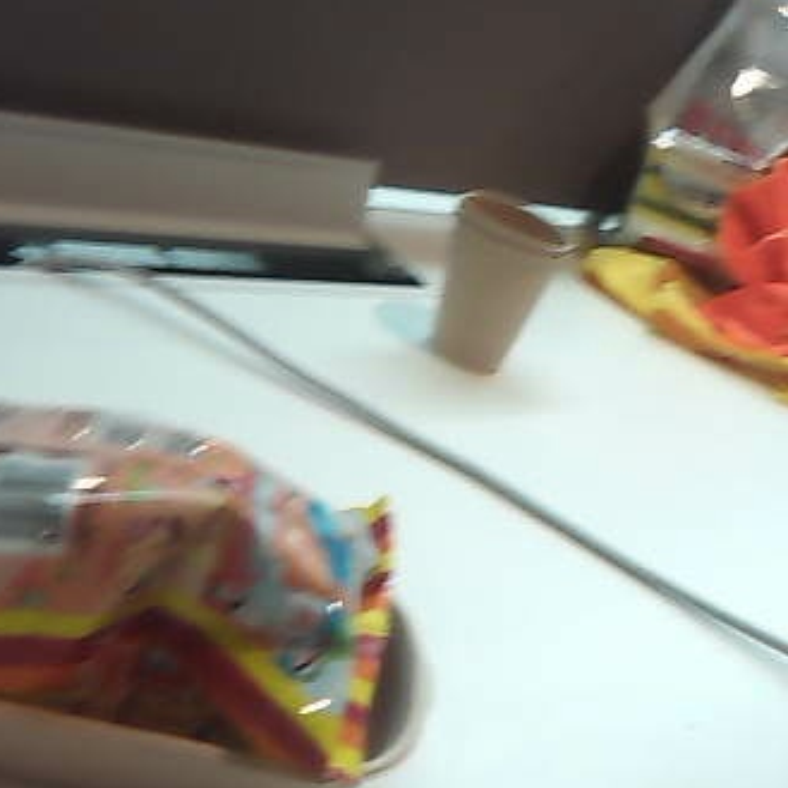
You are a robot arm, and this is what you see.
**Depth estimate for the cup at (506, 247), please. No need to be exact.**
67cm

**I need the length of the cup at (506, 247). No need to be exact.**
11cm

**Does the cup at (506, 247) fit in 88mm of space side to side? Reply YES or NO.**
YES

